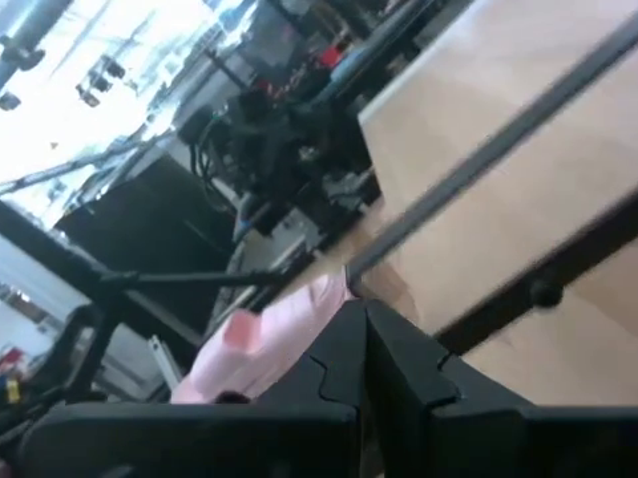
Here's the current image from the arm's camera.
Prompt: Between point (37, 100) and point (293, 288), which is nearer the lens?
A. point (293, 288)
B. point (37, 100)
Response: A. point (293, 288)

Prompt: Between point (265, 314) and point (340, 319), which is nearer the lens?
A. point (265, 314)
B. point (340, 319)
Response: B. point (340, 319)

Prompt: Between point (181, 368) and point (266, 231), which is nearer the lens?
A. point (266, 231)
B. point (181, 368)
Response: B. point (181, 368)

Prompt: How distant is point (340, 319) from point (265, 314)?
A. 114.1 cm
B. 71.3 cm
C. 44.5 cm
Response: C. 44.5 cm

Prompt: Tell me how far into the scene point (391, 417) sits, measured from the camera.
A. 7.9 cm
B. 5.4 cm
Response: A. 7.9 cm

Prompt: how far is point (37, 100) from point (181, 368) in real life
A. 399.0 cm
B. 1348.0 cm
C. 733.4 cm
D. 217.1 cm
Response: A. 399.0 cm

